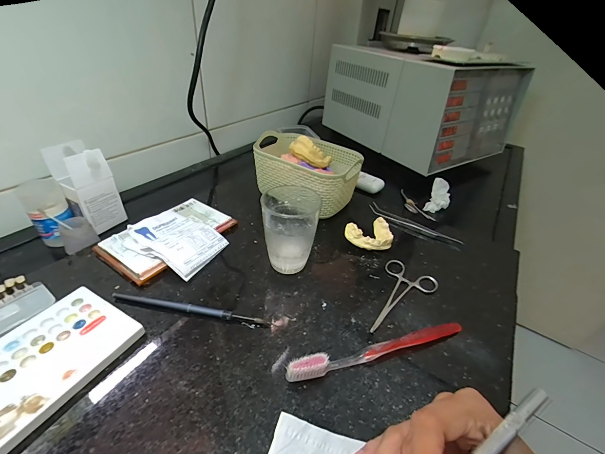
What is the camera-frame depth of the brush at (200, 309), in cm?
30.0
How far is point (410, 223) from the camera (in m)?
0.450
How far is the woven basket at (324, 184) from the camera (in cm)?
48.6
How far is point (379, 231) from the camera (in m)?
0.392
